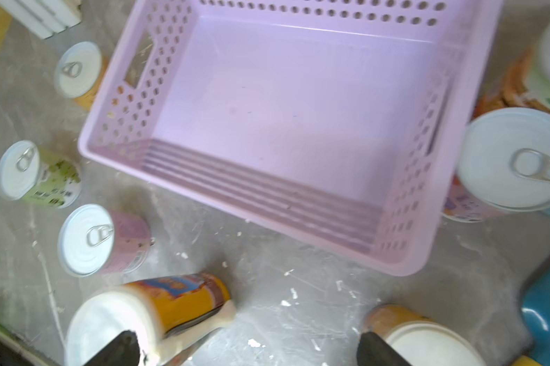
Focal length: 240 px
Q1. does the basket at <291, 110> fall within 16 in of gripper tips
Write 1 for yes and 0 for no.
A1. 1

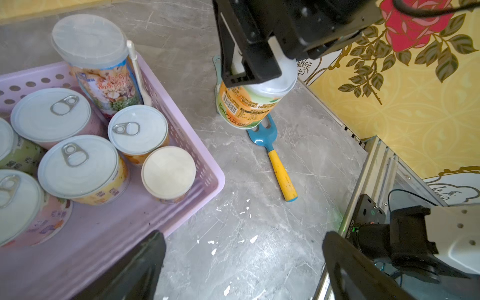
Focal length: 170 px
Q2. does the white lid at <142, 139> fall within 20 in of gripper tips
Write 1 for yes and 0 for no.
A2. 1

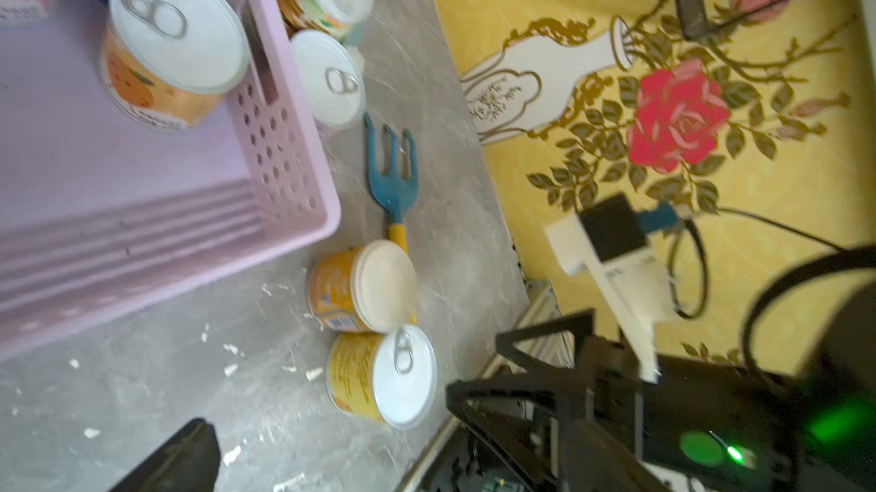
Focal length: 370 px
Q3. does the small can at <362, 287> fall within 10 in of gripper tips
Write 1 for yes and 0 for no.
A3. 1

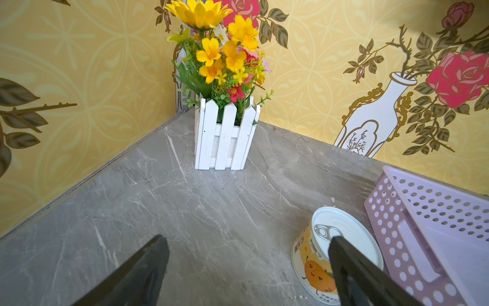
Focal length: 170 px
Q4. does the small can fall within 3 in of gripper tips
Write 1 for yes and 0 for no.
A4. 0

